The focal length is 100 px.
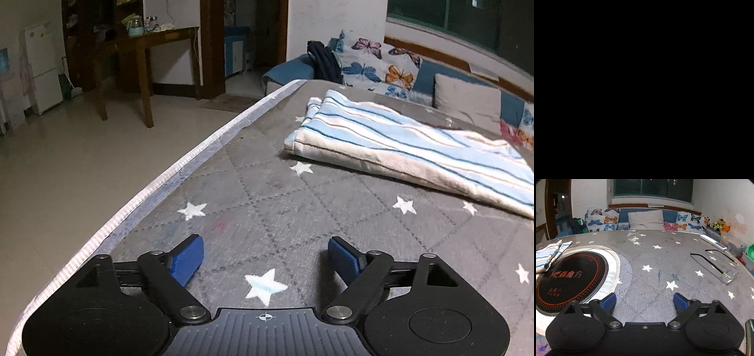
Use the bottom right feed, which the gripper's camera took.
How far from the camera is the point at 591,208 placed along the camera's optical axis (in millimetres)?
1362

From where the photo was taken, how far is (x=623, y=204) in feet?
5.371

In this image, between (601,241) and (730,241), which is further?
(730,241)

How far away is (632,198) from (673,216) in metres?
1.077

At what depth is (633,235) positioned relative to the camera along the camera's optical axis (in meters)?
0.394

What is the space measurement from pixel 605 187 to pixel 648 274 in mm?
2005

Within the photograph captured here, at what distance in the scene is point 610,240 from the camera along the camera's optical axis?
353mm

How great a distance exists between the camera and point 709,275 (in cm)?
20.4

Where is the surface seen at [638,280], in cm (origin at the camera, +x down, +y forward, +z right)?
(1.9, 18.7, -1.0)

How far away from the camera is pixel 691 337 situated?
0.133 ft

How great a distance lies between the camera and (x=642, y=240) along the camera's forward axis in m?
0.354

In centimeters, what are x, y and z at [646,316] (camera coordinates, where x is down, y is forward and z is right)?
(6.3, 12.8, 0.2)

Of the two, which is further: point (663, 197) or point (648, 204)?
point (663, 197)

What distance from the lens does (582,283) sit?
171mm

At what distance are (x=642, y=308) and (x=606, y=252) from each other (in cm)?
20.0

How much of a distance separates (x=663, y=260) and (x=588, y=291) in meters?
0.184

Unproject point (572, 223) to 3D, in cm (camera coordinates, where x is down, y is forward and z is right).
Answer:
(-64.0, 104.6, -99.9)

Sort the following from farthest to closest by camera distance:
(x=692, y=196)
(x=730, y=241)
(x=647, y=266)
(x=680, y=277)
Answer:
(x=692, y=196) → (x=730, y=241) → (x=647, y=266) → (x=680, y=277)

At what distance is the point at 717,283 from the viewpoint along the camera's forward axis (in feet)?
0.596

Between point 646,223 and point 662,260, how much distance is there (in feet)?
4.759

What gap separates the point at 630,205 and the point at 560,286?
1.956 metres

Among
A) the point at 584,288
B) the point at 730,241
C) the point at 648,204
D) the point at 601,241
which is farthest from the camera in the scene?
the point at 648,204

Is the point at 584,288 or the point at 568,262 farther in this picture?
the point at 568,262
